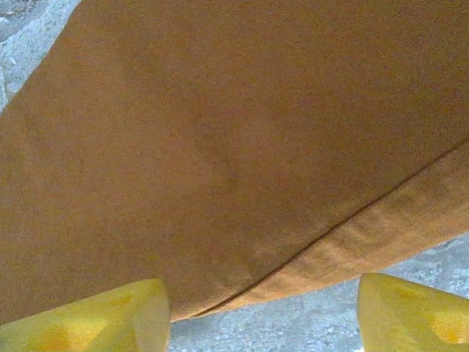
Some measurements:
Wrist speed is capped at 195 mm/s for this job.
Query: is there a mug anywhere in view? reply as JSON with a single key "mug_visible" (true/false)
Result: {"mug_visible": false}
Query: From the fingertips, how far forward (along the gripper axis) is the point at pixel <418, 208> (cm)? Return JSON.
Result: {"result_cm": 4.6}
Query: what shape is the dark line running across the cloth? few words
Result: Long, thin, slightly curved diagonal
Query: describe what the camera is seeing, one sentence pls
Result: A brown piece of fabric with a fold or seam line lies on a mottled light grey surface, with two yellow gripper fingers at the bottom of the view.
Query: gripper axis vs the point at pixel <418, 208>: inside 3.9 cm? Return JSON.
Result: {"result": false}
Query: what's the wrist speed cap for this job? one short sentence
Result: The wrist speed is capped at 195 mm/s.
